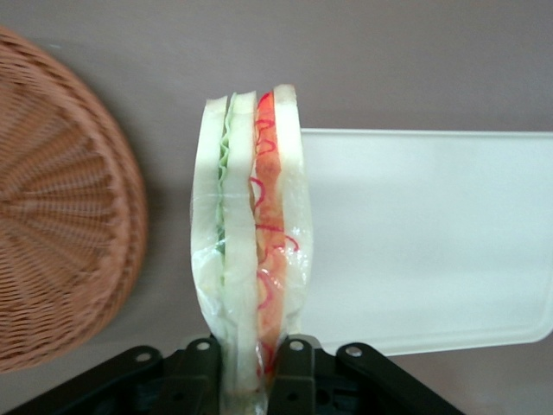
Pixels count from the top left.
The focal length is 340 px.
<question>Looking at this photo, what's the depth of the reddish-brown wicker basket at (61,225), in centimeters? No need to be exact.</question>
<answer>31</answer>
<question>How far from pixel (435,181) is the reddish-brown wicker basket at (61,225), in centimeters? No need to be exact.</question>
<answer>38</answer>
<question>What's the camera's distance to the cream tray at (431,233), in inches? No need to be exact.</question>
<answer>15</answer>
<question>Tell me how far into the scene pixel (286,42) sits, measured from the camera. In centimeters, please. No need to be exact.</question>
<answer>31</answer>
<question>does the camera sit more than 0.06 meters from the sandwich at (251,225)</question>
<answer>Yes.</answer>
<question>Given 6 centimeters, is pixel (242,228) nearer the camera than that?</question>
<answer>No.</answer>
